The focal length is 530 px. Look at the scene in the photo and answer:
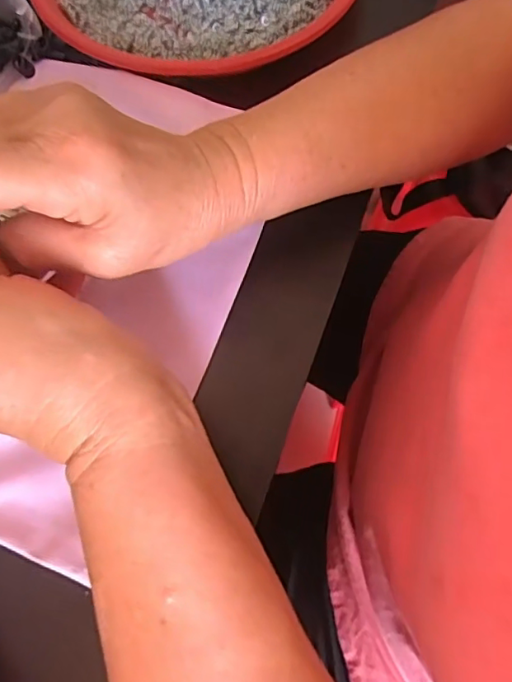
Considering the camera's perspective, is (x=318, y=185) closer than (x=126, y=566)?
No

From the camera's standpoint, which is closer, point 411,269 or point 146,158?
point 146,158

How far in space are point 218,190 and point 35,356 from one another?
97mm

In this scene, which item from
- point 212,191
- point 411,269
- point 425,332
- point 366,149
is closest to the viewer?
point 212,191

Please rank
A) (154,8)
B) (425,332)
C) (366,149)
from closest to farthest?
(366,149)
(425,332)
(154,8)

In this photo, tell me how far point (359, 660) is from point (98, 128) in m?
0.359

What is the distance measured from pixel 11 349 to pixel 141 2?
0.962 feet

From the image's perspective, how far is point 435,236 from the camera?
460 mm

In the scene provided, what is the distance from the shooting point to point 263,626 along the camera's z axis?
7.90 inches

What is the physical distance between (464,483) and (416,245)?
0.305 metres

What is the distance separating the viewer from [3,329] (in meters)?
0.184

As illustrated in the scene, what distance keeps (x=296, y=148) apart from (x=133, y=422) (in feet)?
0.458

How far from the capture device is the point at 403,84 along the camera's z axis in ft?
0.806

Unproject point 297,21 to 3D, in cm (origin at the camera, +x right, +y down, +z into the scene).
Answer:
(2.8, -22.5, 33.3)

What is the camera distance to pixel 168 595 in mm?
191

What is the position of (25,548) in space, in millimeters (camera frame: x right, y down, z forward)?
(-98, 85, 257)

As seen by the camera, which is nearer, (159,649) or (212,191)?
(159,649)

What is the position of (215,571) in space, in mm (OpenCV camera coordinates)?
(-13, 74, 196)

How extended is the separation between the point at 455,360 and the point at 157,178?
15.1cm

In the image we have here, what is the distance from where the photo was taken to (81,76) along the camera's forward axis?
12.93 inches

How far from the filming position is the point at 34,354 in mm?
185

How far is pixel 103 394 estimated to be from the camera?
191mm

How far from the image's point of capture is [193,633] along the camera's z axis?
0.191 m
